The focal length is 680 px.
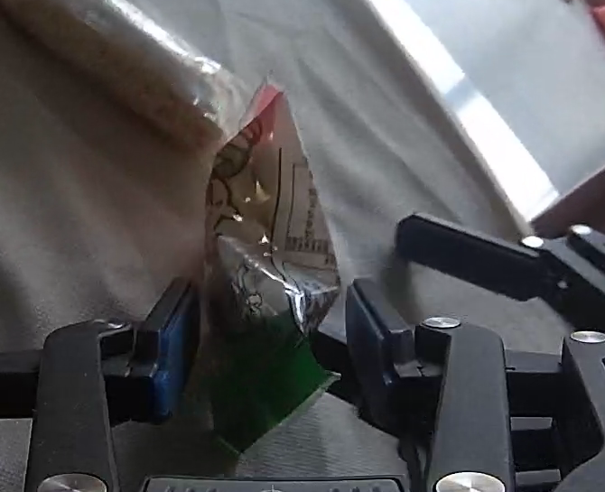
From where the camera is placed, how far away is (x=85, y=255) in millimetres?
181

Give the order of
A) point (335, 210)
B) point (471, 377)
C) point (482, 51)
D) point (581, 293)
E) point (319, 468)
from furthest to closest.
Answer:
1. point (482, 51)
2. point (335, 210)
3. point (581, 293)
4. point (319, 468)
5. point (471, 377)

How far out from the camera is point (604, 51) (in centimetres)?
217.6

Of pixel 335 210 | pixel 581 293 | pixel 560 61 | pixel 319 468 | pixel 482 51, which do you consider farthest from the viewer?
pixel 560 61

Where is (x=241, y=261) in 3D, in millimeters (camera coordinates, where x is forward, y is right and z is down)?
(143, -13, 3)

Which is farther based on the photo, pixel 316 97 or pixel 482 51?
pixel 482 51

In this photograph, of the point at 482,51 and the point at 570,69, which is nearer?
the point at 482,51

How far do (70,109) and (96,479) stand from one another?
15.6 centimetres

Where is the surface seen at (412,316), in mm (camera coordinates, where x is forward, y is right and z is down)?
(236, 38, 25)

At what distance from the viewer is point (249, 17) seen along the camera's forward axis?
27.0 cm

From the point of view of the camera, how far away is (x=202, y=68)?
0.681 ft

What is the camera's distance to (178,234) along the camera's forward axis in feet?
0.657

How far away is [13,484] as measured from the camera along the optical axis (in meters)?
0.133

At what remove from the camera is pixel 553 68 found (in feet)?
6.090

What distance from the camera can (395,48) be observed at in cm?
30.5

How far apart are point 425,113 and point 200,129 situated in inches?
5.18

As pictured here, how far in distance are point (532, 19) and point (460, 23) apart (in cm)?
46.0

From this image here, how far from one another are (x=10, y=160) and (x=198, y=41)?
96 millimetres

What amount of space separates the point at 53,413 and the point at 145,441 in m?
0.082

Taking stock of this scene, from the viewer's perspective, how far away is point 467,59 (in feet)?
5.170

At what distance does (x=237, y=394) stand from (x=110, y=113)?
4.20 inches

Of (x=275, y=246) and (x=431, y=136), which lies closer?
(x=275, y=246)

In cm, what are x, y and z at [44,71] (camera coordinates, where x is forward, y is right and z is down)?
(20.1, -8.3, -5.4)
